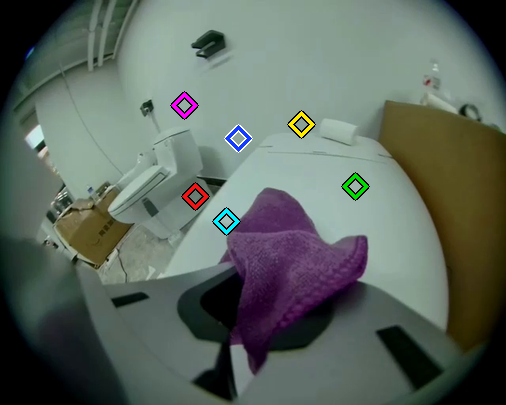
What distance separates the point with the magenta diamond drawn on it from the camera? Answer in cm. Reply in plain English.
Approximately 68.9 cm.
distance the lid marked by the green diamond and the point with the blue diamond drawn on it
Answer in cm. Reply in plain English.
~72.5 cm
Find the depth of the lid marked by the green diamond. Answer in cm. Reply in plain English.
That's 15.9 cm.
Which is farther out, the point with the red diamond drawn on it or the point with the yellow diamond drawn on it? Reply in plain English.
The farther one is the point with the red diamond drawn on it.
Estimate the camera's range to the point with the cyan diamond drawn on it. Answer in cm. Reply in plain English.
Somewhere near 16.7 cm.
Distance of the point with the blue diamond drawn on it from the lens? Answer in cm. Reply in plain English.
Roughly 70.8 cm from the viewpoint.
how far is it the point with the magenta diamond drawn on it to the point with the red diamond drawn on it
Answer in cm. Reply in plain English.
72.3 cm or so.
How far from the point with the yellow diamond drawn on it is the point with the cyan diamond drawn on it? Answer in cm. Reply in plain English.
Estimated: 57.5 cm.
